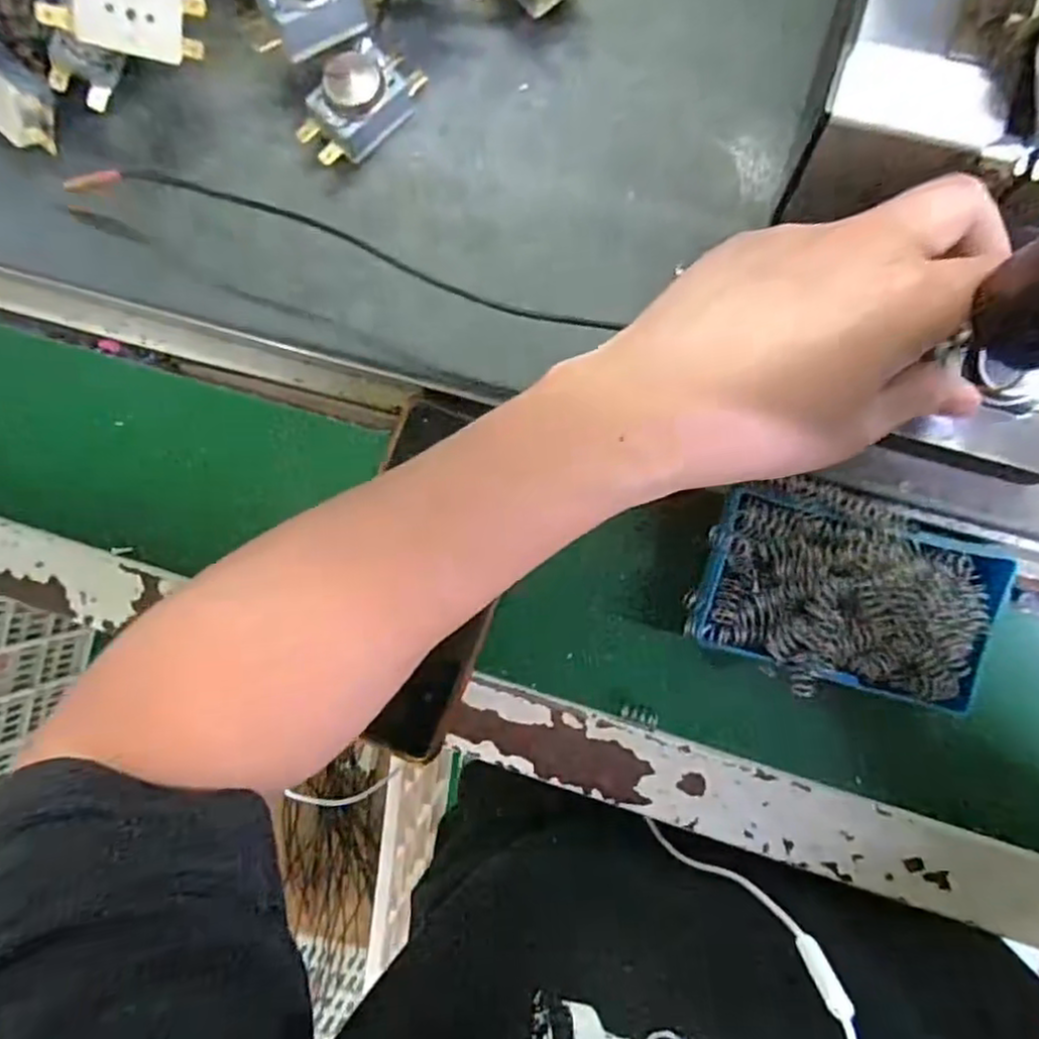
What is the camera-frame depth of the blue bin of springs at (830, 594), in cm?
30.1
